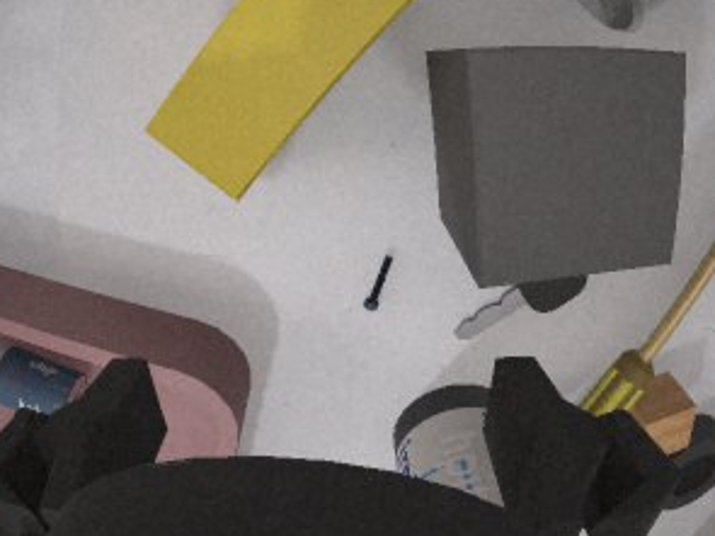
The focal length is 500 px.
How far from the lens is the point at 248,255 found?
0.170 m

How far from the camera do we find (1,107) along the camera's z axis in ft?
0.470

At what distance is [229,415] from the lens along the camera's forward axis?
15.9 cm

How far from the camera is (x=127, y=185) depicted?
158 millimetres

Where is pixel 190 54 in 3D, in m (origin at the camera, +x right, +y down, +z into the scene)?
(-0.053, -0.068, 0.141)

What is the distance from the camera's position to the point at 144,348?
0.510 ft

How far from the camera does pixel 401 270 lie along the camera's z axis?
174mm

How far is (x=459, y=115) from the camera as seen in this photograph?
0.112 metres

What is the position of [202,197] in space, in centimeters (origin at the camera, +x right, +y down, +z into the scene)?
(-5.2, -2.4, 16.1)

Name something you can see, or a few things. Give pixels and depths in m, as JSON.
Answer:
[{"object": "block", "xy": [289, 42], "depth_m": 0.105}, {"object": "battery", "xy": [20, 377], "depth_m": 0.162}, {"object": "key", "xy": [522, 297], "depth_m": 0.176}, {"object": "screwdriver", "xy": [638, 365], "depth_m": 0.177}, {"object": "cube", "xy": [558, 158], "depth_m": 0.103}, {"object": "tray", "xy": [37, 311], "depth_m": 0.152}]

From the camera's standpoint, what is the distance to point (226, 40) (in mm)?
104
